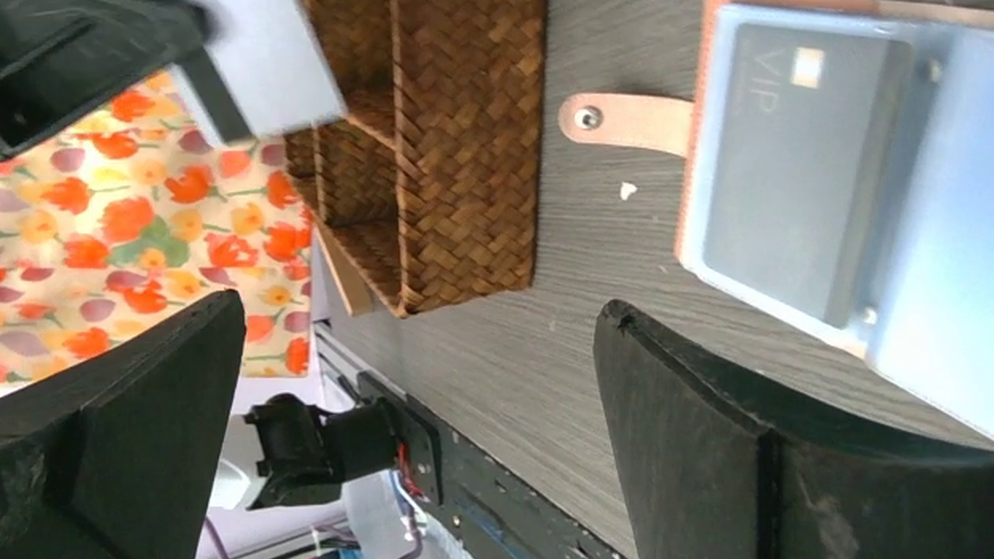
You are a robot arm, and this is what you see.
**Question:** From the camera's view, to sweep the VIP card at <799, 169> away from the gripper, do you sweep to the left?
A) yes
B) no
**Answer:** B) no

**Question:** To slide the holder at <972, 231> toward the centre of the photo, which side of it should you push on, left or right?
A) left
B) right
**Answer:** B) right

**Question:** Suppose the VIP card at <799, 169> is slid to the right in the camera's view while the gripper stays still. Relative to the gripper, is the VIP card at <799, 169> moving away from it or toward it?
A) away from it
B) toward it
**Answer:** A) away from it

